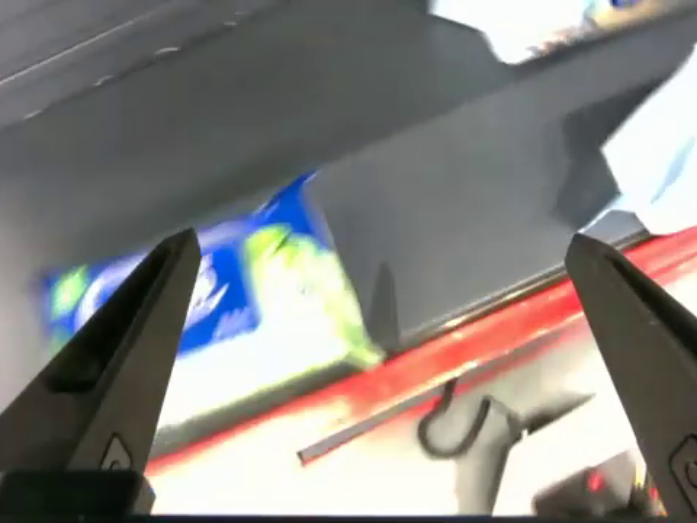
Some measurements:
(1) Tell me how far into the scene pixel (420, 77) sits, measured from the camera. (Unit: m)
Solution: 0.368 m
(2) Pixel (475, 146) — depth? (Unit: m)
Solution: 0.346 m
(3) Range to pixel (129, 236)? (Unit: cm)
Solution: 36.1 cm
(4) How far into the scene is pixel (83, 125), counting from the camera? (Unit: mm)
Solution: 399 mm
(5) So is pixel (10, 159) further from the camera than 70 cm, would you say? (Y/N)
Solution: N
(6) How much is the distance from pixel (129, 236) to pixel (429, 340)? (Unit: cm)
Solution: 23.3 cm
